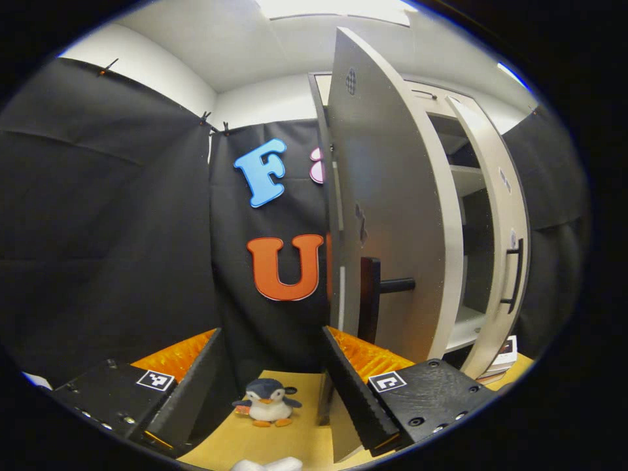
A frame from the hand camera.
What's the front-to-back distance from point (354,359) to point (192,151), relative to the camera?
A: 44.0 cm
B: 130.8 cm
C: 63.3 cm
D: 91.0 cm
C: 63.3 cm
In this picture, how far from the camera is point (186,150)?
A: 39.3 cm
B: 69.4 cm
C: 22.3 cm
B: 69.4 cm
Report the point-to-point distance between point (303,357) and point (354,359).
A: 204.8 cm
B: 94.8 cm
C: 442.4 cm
B: 94.8 cm
